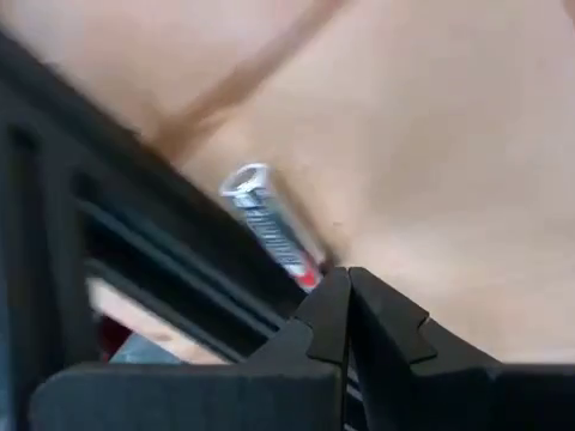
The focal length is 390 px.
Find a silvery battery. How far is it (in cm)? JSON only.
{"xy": [248, 189], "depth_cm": 10.6}
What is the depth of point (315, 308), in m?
0.08
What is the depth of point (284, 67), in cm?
8.4
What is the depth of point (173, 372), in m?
0.04
